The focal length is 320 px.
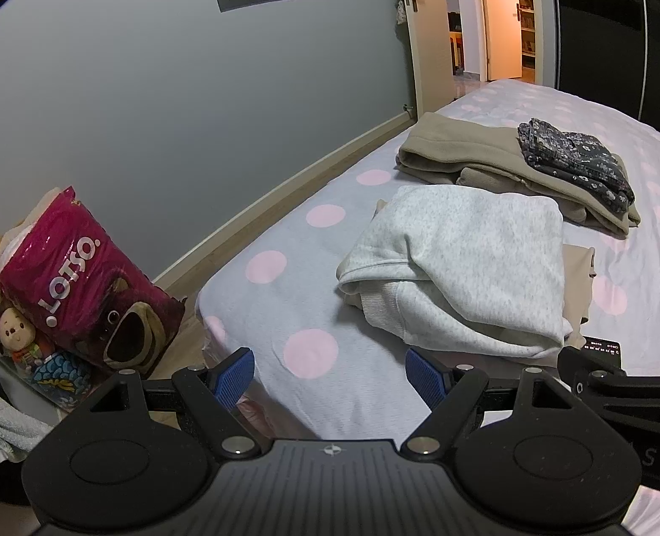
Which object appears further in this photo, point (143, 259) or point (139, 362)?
point (143, 259)

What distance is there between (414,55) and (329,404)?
2046mm

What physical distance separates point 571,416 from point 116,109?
46.93 inches

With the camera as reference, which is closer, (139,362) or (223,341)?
(223,341)

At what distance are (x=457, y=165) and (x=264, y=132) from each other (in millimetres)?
1014

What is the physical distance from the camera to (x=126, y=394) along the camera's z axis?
0.234 ft

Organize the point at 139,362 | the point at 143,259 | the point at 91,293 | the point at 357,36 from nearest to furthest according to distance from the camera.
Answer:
the point at 91,293, the point at 139,362, the point at 143,259, the point at 357,36

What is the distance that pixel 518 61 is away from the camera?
280.4 cm

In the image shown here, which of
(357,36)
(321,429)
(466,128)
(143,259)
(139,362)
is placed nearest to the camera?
(321,429)

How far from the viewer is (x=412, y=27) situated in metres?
1.454

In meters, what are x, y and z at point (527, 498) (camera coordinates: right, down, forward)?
(0.035, 0.041, 0.036)

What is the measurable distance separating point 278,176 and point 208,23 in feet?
2.623

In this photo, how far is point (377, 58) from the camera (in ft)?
5.034

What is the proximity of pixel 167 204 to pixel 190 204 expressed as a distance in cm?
10.4

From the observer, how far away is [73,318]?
0.628m

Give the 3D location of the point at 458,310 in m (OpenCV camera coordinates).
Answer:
(0.116, 0.038, 0.265)

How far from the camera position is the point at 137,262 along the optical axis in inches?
41.50

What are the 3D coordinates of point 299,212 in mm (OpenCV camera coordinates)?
(-56, -103, 573)

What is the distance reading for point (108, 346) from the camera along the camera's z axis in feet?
2.437

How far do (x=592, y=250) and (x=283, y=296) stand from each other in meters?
0.443

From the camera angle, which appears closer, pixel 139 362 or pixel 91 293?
pixel 91 293

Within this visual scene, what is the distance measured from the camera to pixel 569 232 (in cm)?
40.7

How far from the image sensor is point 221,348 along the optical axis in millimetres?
414
